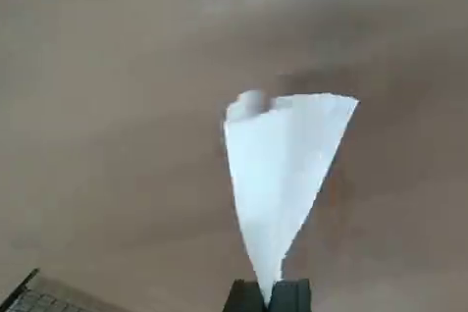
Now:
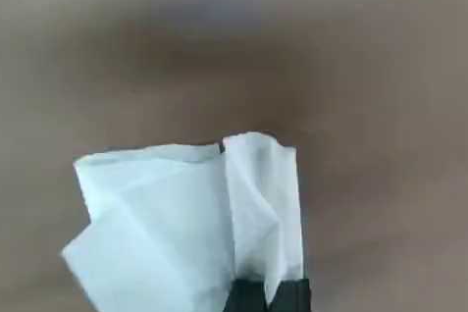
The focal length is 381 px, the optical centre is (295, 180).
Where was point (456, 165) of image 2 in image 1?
[452, 141]
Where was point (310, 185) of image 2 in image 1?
[371, 144]
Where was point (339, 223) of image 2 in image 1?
[384, 166]
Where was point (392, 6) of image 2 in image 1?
[421, 59]
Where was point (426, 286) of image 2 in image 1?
[431, 210]
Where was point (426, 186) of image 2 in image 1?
[434, 152]
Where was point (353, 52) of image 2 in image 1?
[399, 79]
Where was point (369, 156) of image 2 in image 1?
[403, 132]
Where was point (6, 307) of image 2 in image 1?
[217, 187]
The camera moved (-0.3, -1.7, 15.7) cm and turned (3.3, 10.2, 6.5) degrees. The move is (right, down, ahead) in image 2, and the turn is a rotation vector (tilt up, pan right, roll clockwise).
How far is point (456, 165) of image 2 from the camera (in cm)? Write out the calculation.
In image 1: (452, 141)
Lens distortion: small
With the camera's turn undone = (452, 141) rotated by (-3.3, -10.2, -6.5) degrees = (373, 152)
Disparity in x = 373 - 456 = -83 px
Pixels from centre = 373 - 295 = 78 px
Depth = (focal length * move right - pixels from centre * move ahead) / disparity = (381 * (-0.3) - 78 * 15.7) / (-83) = (-114.3 - 1224.6) / (-83) = -1338.9 / (-83) = 16.1 cm
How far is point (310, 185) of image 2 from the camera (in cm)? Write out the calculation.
In image 1: (371, 144)
Lens distortion: small
With the camera's turn undone = (371, 144) rotated by (-3.3, -10.2, -6.5) degrees = (299, 162)
Disparity in y = 162 - 185 = -23 px
Pixels from centre = 162 - 180 = -18 px
Depth = (focal length * move down - pixels from centre * move ahead) / disparity = (381 * (-1.7) - (-18) * 15.7) / (-23) = (-647.7 - (-282.6)) / (-23) = -365.1 / (-23) = 15.9 cm
